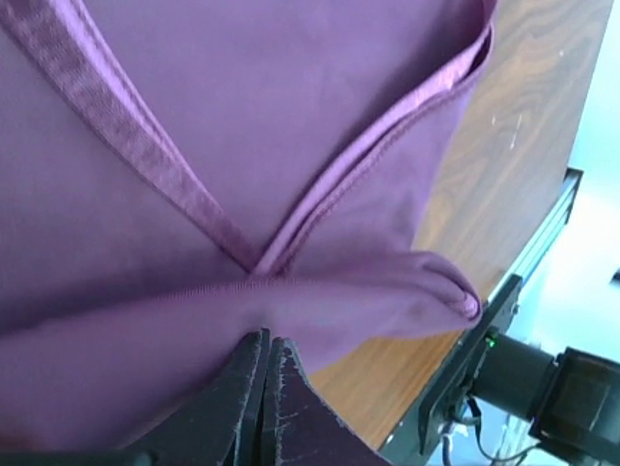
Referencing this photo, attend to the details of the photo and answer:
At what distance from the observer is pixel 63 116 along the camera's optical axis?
112mm

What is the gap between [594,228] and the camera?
2.265 feet

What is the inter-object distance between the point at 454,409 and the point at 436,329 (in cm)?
27.6

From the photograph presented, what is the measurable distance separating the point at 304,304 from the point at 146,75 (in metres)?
0.08

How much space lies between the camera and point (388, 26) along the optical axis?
203 millimetres

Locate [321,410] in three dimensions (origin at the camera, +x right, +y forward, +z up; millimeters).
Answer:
(2, 92, -30)

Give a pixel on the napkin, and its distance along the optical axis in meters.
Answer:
(194, 49), 0.134 meters

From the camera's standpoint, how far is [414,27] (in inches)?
8.68

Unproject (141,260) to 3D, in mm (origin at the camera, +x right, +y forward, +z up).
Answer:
(-43, 142, -7)

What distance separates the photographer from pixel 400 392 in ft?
1.25

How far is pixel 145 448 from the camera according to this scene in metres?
0.07

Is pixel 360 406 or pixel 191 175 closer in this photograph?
pixel 191 175

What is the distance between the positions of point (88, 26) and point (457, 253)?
31.0 cm

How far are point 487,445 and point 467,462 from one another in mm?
29

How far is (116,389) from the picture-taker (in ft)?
0.39

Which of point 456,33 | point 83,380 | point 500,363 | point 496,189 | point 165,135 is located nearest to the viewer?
point 83,380

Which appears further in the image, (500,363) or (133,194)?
(500,363)

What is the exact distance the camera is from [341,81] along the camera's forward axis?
0.19 m
